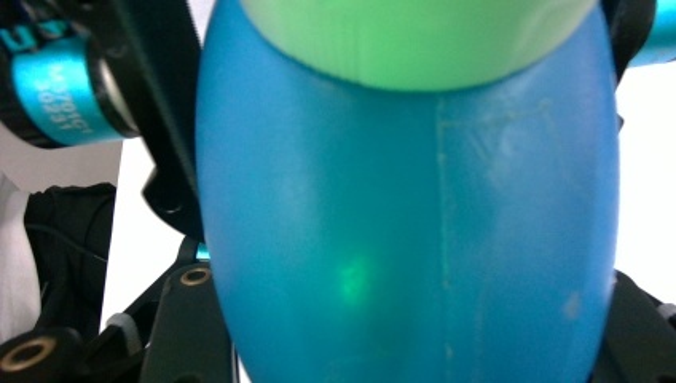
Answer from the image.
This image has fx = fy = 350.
(1) What depth does the camera see the point at column 656, row 264 at?
(A) 921 millimeters (B) 445 millimeters (C) 215 millimeters (D) 1906 millimeters
Solution: C
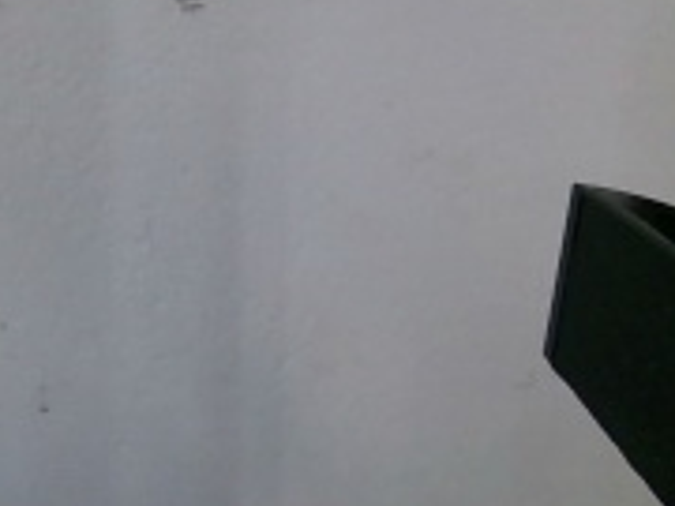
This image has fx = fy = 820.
(2) What depth does the camera see the point at column 399, row 376 at?
(A) 588 millimeters (B) 277 millimeters (C) 62 millimeters (D) 131 millimeters
Solution: B
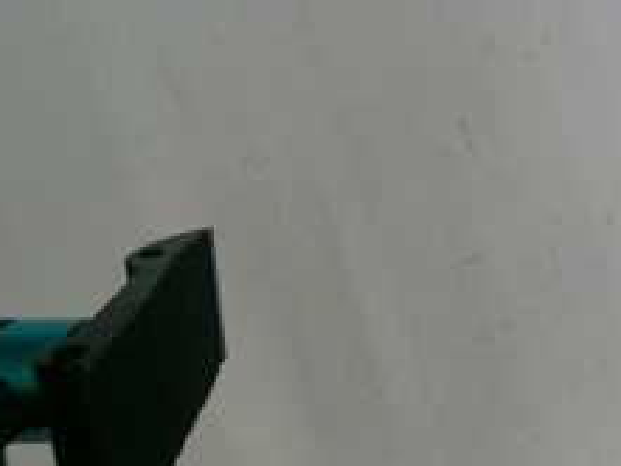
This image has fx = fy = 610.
(3) What depth does the camera see the point at column 453, row 310 at?
(A) 133 millimeters (B) 204 millimeters (C) 86 millimeters
Solution: B
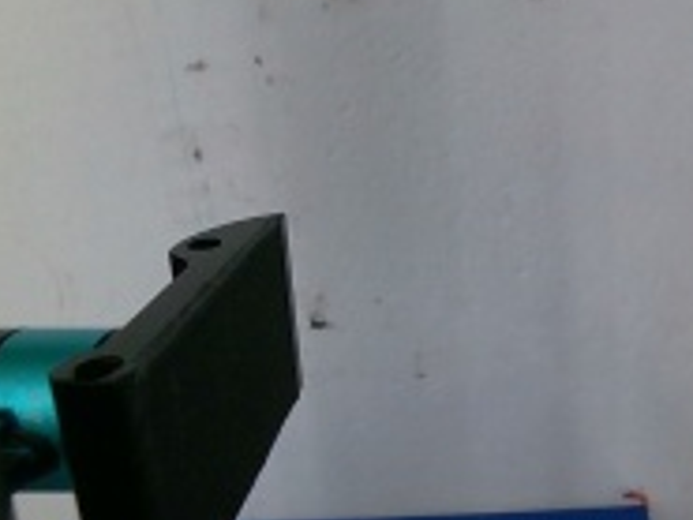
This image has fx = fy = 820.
(4) What depth does the camera see the point at column 642, row 140 at?
(A) 116 millimeters (B) 176 millimeters (C) 400 millimeters (D) 265 millimeters
Solution: D
